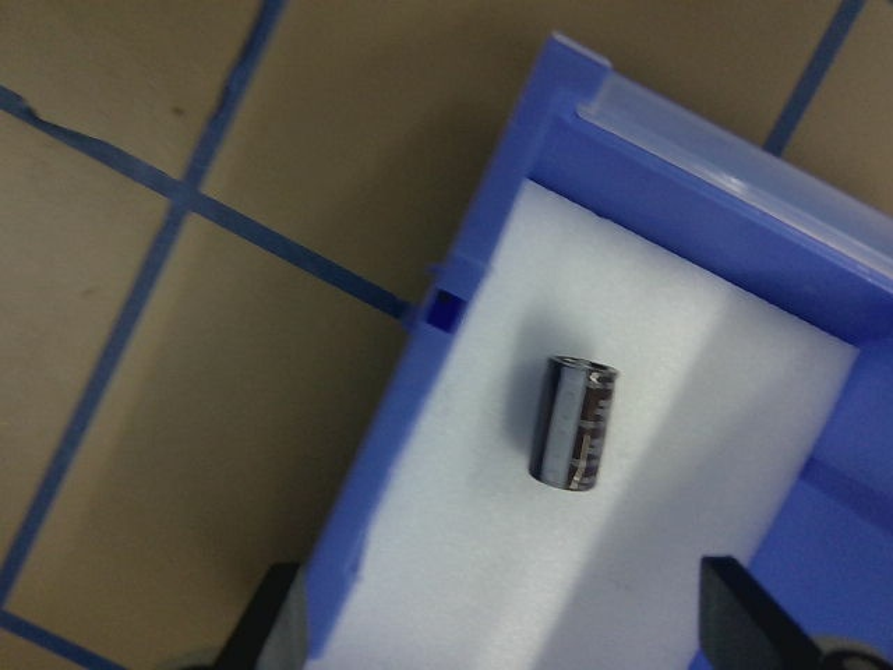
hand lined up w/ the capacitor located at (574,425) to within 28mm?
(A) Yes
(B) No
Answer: B
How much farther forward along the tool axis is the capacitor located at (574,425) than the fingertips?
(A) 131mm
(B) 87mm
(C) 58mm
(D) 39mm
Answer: A
